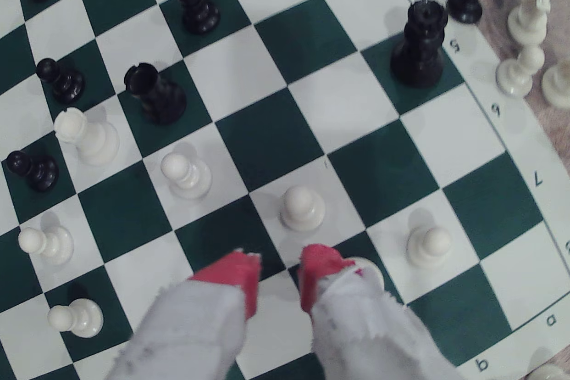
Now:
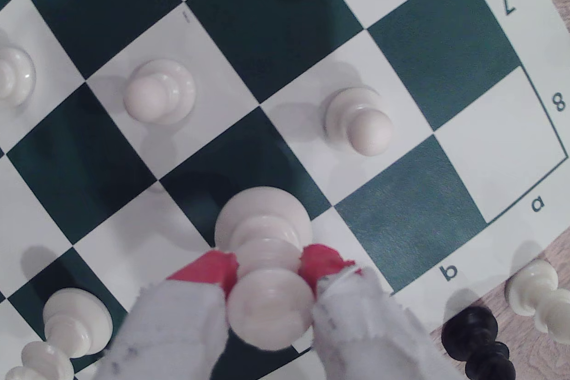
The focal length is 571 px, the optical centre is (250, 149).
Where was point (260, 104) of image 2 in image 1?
[366, 228]
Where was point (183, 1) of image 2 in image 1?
[325, 154]
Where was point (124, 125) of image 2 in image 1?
[270, 228]
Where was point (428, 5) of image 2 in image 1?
[484, 175]
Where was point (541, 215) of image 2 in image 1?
[553, 329]
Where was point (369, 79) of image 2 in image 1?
[440, 221]
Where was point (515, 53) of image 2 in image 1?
[540, 211]
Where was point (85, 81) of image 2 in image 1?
[248, 193]
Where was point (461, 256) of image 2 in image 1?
[491, 353]
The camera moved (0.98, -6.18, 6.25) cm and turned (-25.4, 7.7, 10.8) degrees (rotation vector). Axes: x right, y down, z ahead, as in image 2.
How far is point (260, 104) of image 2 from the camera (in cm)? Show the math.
Same point in image 1: (366, 228)
Lens distortion: small
Without the rotation = (366, 228) rotated by (25.4, -7.7, -10.8) degrees = (279, -46)
Parallax in y = -46 - 104 = -150 px
Pixels from centre = -46 - 149 = -195 px
Depth = (focal length * move down - pixels from centre * move ahead) / parallax = (571 * (-6.18) - (-195) * 6.25) / (-150) = (-3528.78 - (-1218.75)) / (-150) = -2310.03 / (-150) = 15.4 cm
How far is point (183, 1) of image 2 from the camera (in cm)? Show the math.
Same point in image 1: (325, 154)
Lens distortion: too large to triangulate
Depth by eye: about 15.4 cm
